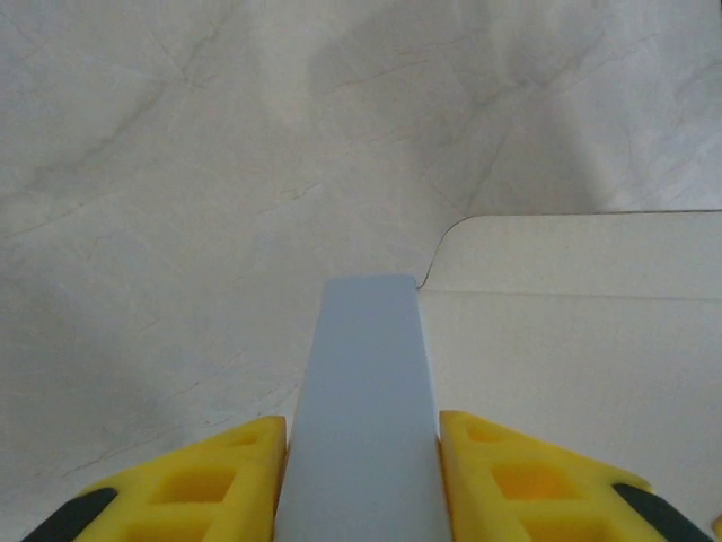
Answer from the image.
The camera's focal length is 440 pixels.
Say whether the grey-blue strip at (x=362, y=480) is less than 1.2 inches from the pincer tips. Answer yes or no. Yes.
